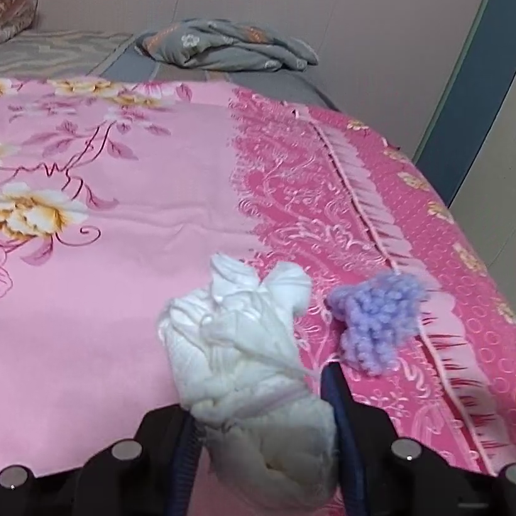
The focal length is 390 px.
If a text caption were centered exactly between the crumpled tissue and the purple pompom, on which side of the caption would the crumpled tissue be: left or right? left
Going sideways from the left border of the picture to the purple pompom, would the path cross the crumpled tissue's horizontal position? yes
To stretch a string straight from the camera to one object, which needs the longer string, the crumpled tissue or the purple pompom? the purple pompom
